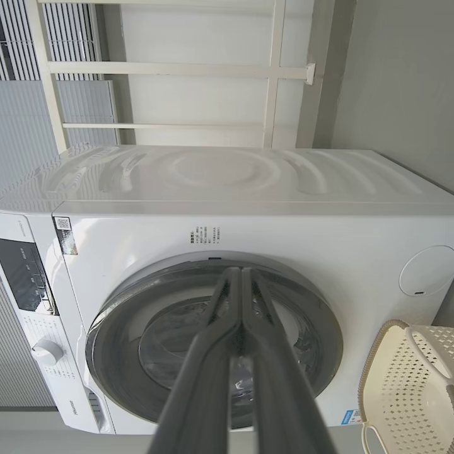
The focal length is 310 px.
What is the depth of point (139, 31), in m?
1.01
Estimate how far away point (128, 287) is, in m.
0.46
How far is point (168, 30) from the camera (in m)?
1.02
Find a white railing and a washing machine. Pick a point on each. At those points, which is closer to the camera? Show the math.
White railing: at (51, 68), depth ≈ 97.0 cm
Washing machine: at (118, 231), depth ≈ 43.8 cm
Compare the depths: 43.8 < 97.0
Closer: washing machine
